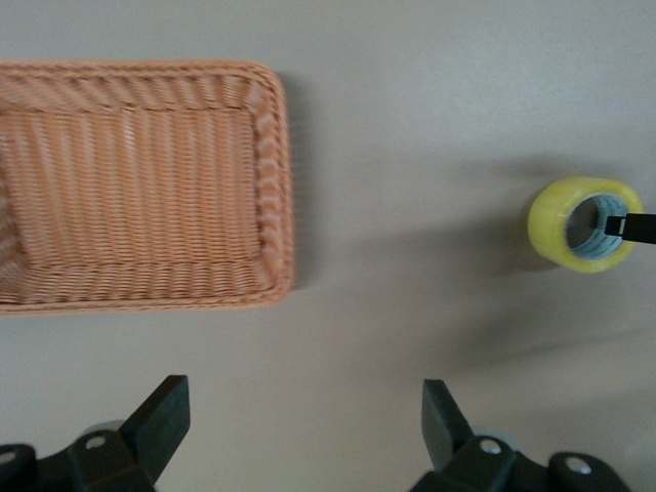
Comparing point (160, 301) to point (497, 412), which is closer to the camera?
point (160, 301)

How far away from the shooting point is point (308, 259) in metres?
0.482

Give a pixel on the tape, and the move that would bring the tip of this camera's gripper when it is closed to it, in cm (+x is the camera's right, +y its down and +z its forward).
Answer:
(554, 220), offset (26.1, -9.5, 28.0)

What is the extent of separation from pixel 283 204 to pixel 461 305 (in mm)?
271

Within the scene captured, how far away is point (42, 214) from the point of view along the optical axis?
1.452ft

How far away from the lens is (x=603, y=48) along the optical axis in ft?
1.471

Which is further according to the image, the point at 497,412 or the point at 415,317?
the point at 497,412

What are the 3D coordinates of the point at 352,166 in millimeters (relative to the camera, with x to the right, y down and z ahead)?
(24, -97, 459)

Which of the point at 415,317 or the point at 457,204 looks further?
the point at 415,317

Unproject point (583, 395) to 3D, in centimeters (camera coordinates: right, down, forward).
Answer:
(36.1, 20.7, 56.2)

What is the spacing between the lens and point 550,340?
53.7 centimetres

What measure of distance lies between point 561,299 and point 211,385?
474mm

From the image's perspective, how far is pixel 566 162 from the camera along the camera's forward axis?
478 millimetres

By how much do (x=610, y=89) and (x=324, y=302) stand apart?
0.422 m

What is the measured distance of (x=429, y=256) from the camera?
494 millimetres

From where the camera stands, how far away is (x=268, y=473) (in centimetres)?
55.3

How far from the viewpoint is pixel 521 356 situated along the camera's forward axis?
53.9 centimetres

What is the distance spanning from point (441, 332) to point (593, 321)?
214 mm
